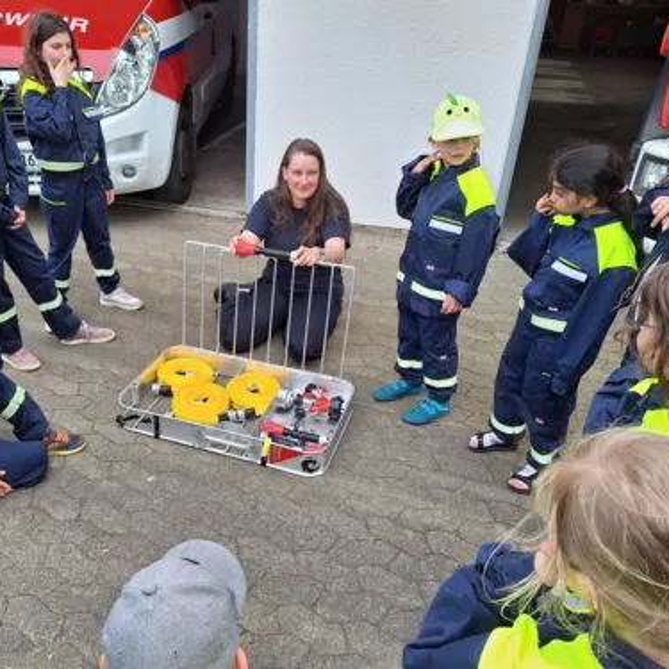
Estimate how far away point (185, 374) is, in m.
3.902
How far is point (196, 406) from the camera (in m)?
3.652
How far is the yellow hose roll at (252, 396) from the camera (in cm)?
380.3
